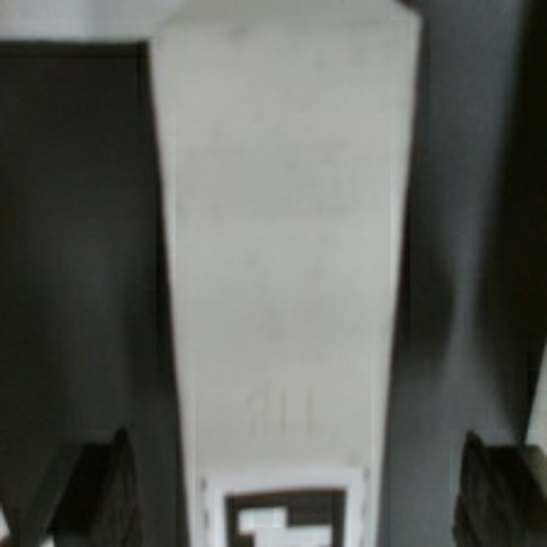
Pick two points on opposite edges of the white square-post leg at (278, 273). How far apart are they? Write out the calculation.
Real size: about 3.0 cm
Edge pixels: (172, 273), (396, 273)
Size in the image = 396 - 172 = 224 px
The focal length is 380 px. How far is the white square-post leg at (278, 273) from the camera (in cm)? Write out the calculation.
Distance from the camera = focal length * real size / size in the image = 380 * 3.0 / 224 = 5.1 cm
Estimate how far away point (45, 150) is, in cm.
7.8
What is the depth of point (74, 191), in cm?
8.0
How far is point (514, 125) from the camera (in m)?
0.080
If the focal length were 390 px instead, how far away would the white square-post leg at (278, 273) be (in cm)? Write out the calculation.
Distance from the camera = focal length * real size / size in the image = 390 * 3.0 / 224 = 5.2 cm
